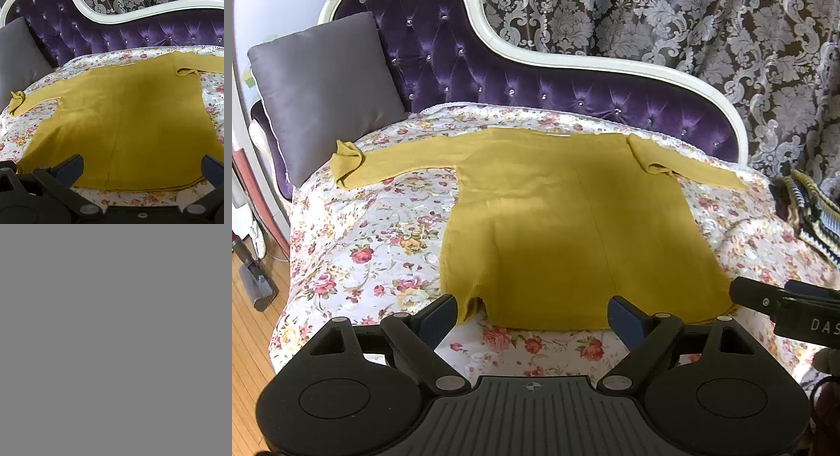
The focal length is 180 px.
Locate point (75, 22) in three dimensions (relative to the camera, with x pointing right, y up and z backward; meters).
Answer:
(-0.194, 0.432, -0.801)

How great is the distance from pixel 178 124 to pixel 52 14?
0.82 meters

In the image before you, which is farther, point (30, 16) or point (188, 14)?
point (30, 16)

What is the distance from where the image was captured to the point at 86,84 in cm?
57.1

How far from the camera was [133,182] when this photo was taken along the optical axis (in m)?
0.25

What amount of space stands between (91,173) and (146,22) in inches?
23.53

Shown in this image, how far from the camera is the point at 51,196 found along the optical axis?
0.07 metres

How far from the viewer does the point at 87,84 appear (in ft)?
1.87

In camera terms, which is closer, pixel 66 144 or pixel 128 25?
pixel 66 144

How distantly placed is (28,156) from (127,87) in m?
0.31

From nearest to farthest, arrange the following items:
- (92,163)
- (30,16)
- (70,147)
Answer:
(92,163)
(70,147)
(30,16)

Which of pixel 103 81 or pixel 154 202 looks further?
pixel 103 81

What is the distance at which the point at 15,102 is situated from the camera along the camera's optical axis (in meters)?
0.65

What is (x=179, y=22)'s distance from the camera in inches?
22.26

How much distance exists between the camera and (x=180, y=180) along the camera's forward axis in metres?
0.23

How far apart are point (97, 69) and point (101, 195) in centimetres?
49.1

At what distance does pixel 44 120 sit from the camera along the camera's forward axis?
445mm

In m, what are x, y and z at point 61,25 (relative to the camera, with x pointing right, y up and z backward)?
(-0.267, 0.426, -0.814)

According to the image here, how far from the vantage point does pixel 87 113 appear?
43.9 cm

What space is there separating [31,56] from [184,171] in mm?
789

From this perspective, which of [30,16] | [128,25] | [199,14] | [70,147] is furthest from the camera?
[30,16]

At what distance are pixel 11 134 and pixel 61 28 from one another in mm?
625

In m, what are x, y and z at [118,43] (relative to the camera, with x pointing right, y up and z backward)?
(0.021, 0.301, -0.758)
